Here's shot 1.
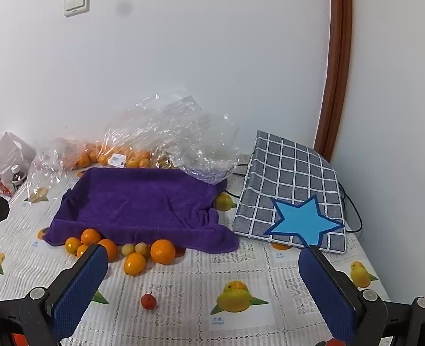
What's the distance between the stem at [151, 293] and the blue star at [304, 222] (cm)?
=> 32.1
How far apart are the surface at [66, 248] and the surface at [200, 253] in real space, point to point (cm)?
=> 25.7
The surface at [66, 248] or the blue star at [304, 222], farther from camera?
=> blue star at [304, 222]
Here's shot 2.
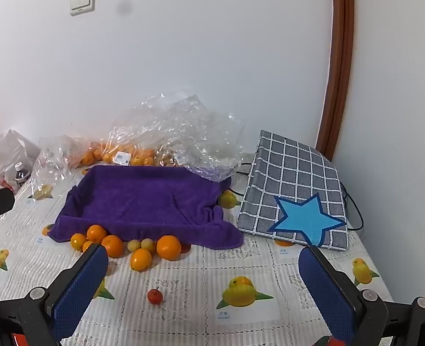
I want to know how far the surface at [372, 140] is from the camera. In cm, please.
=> 49.5
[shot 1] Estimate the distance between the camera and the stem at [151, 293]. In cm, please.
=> 30.4
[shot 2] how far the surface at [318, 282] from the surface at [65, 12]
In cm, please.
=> 85.9
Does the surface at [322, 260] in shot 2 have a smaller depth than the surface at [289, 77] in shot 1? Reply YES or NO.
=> YES
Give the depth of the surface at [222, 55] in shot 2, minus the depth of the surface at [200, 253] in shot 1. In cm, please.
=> 21.3
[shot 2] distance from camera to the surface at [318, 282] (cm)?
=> 8.5
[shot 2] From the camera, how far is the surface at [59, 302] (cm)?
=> 5.7
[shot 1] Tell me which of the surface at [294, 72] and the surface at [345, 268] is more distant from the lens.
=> surface at [294, 72]
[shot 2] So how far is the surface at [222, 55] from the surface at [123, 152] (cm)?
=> 41.2
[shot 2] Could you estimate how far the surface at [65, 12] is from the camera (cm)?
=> 46.3
